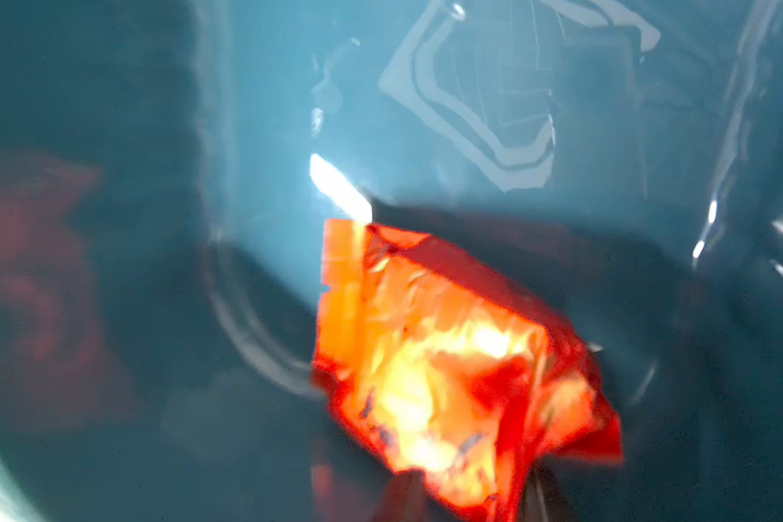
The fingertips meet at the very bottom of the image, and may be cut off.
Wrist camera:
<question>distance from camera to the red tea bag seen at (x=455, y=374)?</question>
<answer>The red tea bag seen at (x=455, y=374) sits about 9.7cm away.</answer>
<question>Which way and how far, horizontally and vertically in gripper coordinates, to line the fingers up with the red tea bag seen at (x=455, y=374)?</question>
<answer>The alignment correction needed for the red tea bag seen at (x=455, y=374) in the gripper frame is 0.1cm to the right and 2.2cm up.</answer>
